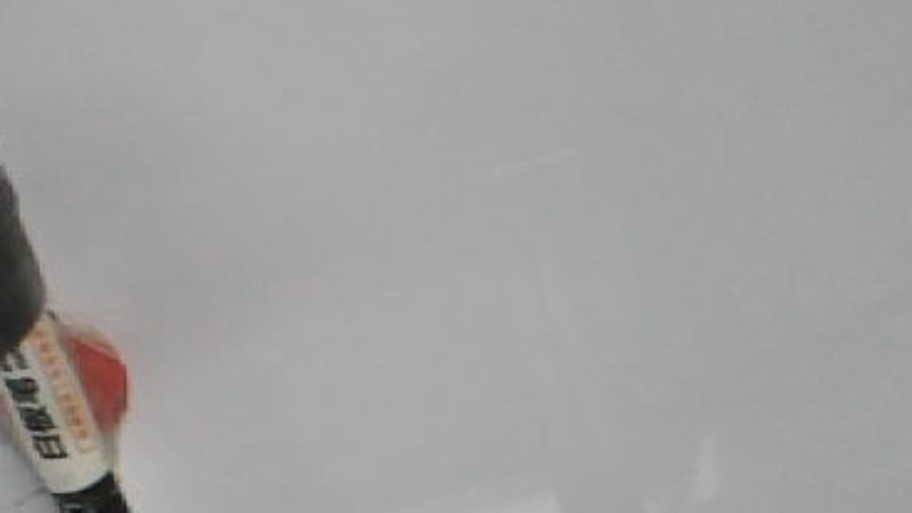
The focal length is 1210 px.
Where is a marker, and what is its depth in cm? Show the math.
Position in the image: (23, 375)
Edge pixels: (1, 410), (77, 375)
Apparent span = √((77 - 1)² + (410 - 375)²) = 84 px
True span ≈ 1.8 cm
Depth = focal length × true span / apparent span = 1210 × 1.8 / 84 = 25.9 cm
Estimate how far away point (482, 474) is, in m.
0.31
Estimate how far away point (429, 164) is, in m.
0.27
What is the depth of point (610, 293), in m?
0.29
